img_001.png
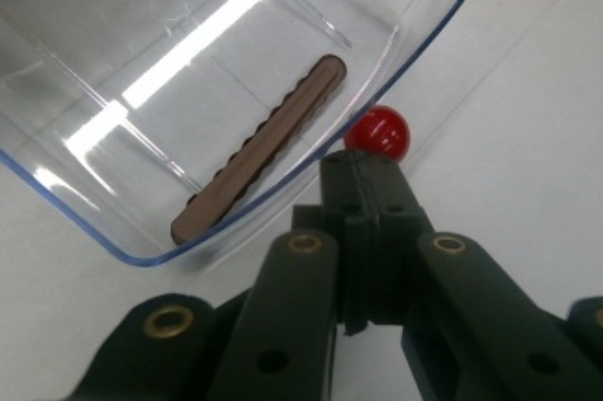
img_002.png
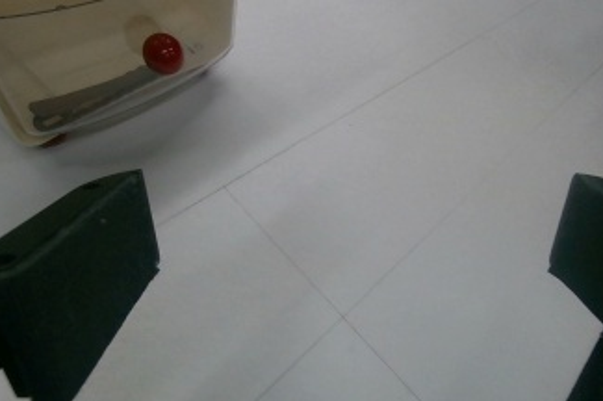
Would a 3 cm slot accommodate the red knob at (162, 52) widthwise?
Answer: yes
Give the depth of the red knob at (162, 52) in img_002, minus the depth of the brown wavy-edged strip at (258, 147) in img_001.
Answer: 4.1 cm
